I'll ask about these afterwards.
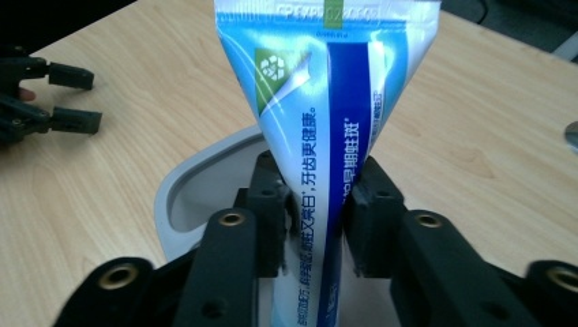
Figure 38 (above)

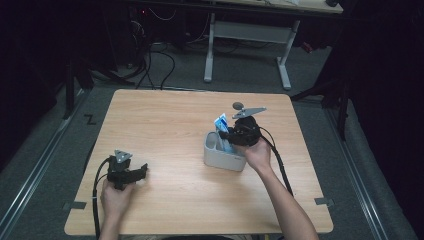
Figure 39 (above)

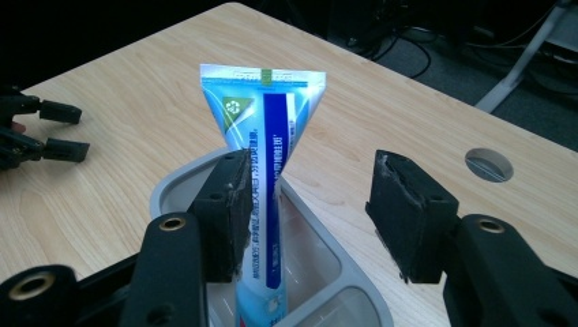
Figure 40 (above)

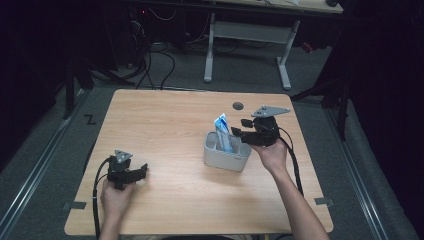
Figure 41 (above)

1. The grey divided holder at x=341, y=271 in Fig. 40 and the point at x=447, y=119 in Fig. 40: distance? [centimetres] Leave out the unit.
30.8
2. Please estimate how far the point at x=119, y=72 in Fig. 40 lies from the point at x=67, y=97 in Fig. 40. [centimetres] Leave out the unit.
7.9
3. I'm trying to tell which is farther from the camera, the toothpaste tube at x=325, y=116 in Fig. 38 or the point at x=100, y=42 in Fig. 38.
point at x=100, y=42 in Fig. 38
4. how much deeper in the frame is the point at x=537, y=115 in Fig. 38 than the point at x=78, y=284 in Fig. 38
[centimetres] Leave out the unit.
4.3
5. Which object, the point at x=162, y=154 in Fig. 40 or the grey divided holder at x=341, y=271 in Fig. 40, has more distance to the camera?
point at x=162, y=154 in Fig. 40
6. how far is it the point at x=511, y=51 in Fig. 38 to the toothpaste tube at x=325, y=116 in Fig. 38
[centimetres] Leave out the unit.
34.7
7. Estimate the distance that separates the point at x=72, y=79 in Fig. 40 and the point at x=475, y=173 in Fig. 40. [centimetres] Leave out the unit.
56.4
